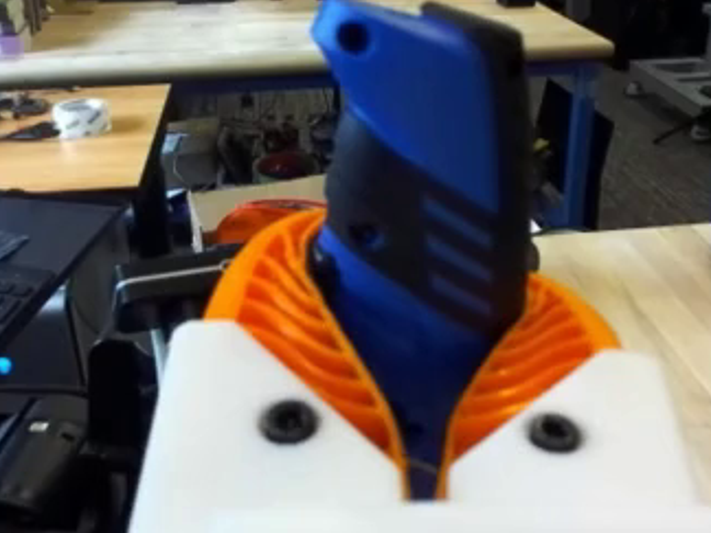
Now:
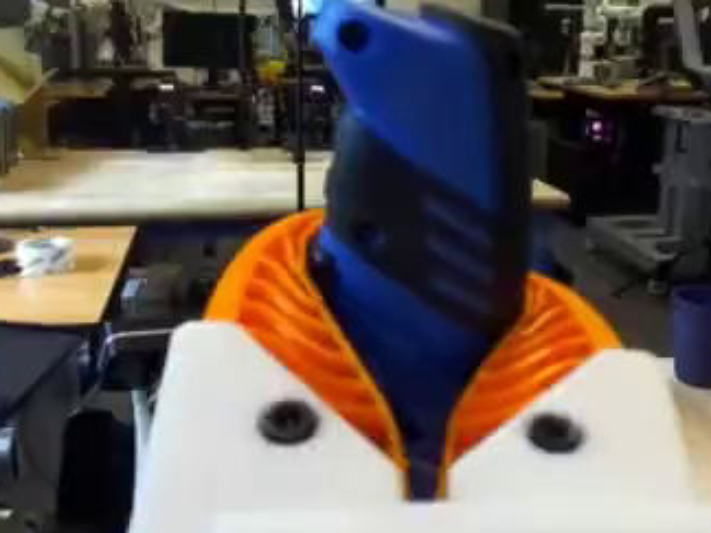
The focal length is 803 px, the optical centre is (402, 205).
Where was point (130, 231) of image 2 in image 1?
[164, 89]
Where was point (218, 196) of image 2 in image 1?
[251, 50]
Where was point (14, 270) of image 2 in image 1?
[52, 133]
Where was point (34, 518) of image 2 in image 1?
[70, 430]
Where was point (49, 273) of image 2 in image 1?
[87, 135]
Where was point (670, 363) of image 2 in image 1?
out of view
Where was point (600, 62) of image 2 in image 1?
out of view
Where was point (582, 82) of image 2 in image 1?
out of view
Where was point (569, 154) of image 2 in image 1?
out of view
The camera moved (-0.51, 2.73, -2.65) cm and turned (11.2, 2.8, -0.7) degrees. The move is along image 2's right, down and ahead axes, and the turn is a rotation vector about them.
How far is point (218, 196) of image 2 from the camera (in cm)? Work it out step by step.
Same point in image 1: (251, 50)
Lens distortion: small
Corrected for the turn = (251, 50) rotated by (-11.2, -2.8, 0.7) degrees = (214, 206)
Disparity in y = 206 - 196 = 10 px
Pixels from centre = 206 - 205 = 1 px
Depth = (focal length * move down - pixels from centre * move ahead) / disparity = (803 * 2.73 - 1 * (-2.65)) / 10 = (2192.19 - (-2.65)) / 10 = 2194.84 / 10 = 219.5 cm
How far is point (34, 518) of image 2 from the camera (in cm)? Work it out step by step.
Same point in image 1: (70, 430)
Lens distortion: small
Corrected for the turn = (70, 430) rotated by (-11.2, -2.8, 0.7) degrees = (-10, 614)
Disparity in y = 614 - 518 = 96 px
Pixels from centre = 614 - 205 = 409 px
Depth = (focal length * move down - pixels from centre * move ahead) / disparity = (803 * 2.73 - 409 * (-2.65)) / 96 = (2192.19 - (-1083.85)) / 96 = 3276.04 / 96 = 34.1 cm
